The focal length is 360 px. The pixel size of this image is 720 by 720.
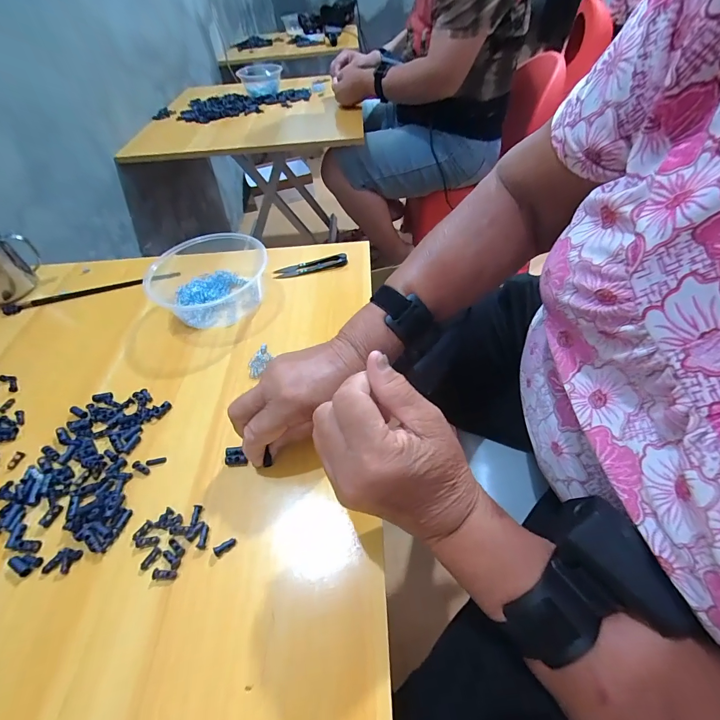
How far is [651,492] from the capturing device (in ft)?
0.639

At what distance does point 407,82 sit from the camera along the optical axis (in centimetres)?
80.3

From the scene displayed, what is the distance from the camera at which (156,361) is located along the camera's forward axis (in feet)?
1.362

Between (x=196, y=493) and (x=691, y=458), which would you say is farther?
(x=196, y=493)

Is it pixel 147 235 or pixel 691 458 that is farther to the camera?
pixel 147 235

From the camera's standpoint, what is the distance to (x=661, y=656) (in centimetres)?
18.6

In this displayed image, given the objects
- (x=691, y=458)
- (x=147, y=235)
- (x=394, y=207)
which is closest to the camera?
(x=691, y=458)

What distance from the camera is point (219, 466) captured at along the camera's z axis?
32.5 cm

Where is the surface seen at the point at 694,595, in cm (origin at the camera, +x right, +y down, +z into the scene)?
(16.4, 11.5, 17.7)

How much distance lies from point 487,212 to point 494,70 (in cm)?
80.2

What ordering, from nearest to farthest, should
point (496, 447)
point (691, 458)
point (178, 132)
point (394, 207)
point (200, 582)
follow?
point (691, 458) → point (200, 582) → point (496, 447) → point (178, 132) → point (394, 207)

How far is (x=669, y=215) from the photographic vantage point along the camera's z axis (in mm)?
172

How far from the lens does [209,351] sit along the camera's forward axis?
420 millimetres

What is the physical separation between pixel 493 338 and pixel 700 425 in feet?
0.775

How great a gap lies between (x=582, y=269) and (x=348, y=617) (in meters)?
0.276

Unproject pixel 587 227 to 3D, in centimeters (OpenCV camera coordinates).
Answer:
(14.4, -8.3, 22.8)

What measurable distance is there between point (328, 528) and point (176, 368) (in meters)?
0.249

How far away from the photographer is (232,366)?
396 mm

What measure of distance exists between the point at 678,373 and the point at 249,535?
297mm

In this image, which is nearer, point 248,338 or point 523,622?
point 523,622

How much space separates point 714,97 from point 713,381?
0.131 metres

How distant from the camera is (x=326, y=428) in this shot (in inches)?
8.65

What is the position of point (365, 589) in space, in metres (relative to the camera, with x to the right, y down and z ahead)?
(0.004, 0.164, 0.258)
